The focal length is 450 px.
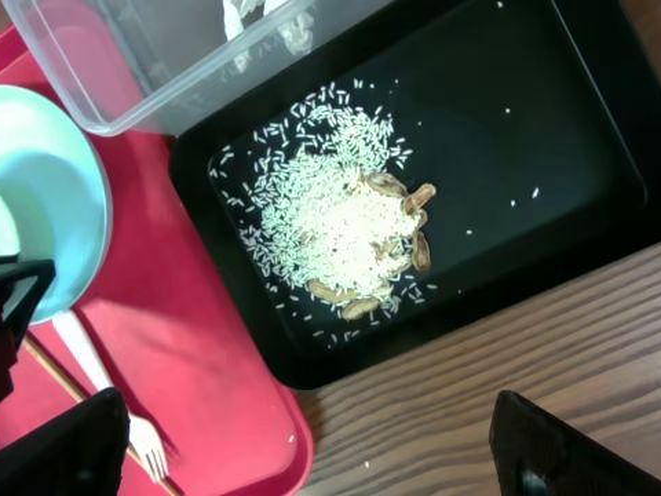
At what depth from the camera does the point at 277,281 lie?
0.321 meters

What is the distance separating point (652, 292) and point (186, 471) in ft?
1.167

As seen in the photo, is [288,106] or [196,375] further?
[196,375]

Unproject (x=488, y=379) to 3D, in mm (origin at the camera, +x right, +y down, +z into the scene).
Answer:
(106, 89, 308)

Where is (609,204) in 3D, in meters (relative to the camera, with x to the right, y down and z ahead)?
(0.172, -0.027, 0.282)

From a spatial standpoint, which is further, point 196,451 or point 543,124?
point 196,451

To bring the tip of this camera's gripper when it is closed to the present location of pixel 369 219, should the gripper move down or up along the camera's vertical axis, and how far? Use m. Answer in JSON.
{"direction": "up", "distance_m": 0.053}

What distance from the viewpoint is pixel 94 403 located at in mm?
80

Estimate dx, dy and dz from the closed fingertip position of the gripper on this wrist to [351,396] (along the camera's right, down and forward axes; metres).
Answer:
(0.020, 0.072, 0.230)

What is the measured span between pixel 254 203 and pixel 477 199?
0.151 meters

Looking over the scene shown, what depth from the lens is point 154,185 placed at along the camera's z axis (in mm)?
328

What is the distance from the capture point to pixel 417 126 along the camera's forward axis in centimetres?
29.4

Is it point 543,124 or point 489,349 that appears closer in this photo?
point 543,124

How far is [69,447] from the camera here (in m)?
0.071

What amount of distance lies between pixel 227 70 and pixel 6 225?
21.0cm

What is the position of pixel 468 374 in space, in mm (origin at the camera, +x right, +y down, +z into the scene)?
(94, 86, 309)

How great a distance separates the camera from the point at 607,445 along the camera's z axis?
30.0 centimetres

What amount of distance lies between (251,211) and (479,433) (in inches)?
8.73

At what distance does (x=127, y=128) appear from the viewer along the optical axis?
0.224 m

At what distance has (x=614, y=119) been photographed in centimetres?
27.6

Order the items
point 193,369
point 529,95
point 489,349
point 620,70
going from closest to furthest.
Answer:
point 620,70
point 529,95
point 489,349
point 193,369

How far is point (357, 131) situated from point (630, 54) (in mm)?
155

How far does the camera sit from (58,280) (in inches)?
12.79

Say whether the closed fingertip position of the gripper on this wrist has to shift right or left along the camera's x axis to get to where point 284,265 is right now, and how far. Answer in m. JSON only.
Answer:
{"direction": "left", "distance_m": 0.028}

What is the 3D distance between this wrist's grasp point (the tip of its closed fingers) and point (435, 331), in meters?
0.201

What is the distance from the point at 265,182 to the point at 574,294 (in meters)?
0.218

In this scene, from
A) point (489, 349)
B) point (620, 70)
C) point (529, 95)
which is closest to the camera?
point (620, 70)
